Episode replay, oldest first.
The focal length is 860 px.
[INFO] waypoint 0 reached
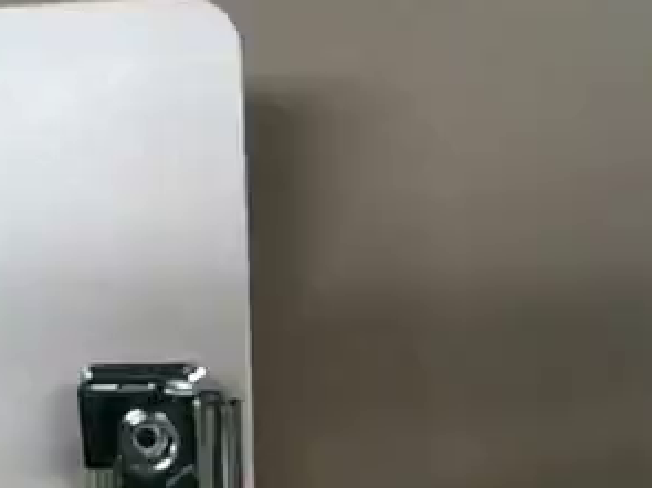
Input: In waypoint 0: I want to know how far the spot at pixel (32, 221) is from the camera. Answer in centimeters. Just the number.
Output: 13.9
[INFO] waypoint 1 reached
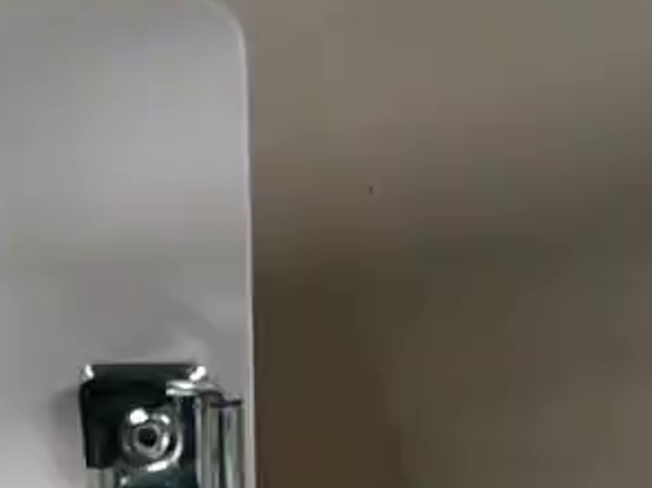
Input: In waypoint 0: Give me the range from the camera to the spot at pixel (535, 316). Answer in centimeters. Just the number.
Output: 22.2
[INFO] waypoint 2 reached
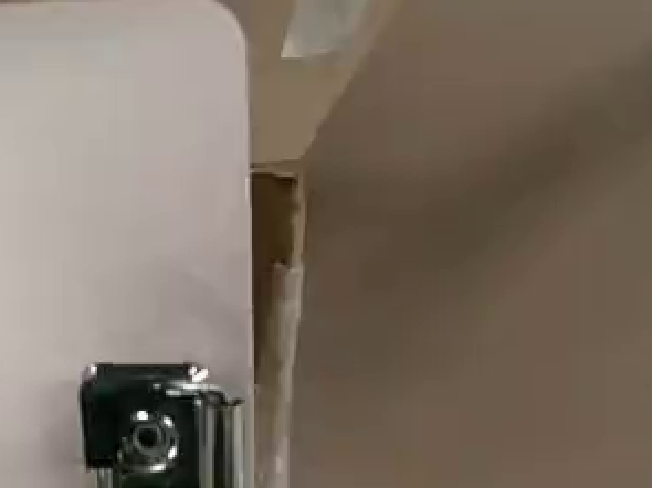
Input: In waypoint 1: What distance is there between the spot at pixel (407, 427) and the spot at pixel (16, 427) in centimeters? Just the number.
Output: 43.5
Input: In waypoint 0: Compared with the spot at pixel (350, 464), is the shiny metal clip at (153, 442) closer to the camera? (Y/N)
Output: Y.
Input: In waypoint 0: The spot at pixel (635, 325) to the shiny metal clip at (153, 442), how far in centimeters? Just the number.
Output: 13.8
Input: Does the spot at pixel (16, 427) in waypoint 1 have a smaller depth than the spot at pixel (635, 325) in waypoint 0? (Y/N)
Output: Y.
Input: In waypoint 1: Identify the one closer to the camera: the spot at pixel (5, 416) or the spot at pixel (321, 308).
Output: spot at pixel (5, 416)
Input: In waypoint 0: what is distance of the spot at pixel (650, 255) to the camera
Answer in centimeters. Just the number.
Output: 22.5
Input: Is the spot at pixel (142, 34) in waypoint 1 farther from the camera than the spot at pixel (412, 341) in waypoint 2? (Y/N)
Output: N.
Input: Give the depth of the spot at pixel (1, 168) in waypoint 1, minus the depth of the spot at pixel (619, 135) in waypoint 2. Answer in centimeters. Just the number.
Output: -40.5
